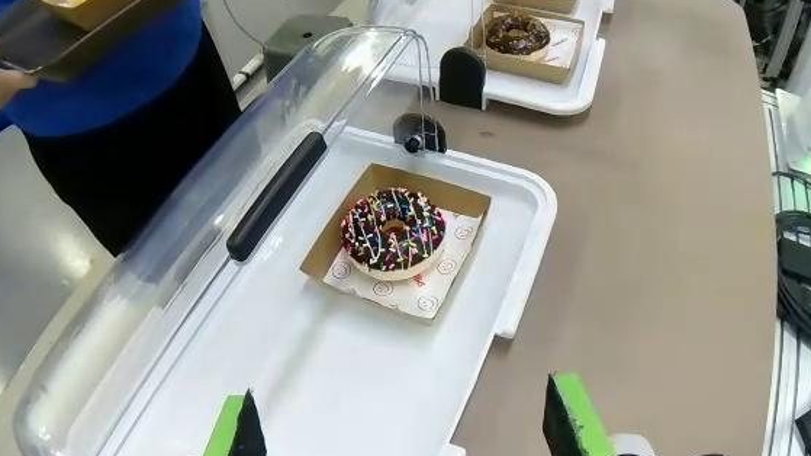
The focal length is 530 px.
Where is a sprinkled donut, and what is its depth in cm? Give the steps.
Position in the image: (392, 231)
Endpoints: (359, 268), (427, 200)
Apparent size = sqrt((427 - 359)^2 + (268 - 200)^2) = 96 px
Actual size ≈ 8.9 cm
Distance = focal length * actual size / apparent size = 530 * 8.9 / 96 = 49.1 cm
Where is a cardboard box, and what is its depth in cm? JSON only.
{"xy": [547, 67], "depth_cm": 60.7}
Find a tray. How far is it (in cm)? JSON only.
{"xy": [360, 387], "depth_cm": 41.9}
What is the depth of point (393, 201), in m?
0.486
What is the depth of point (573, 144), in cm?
56.7
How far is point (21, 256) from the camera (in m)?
1.755
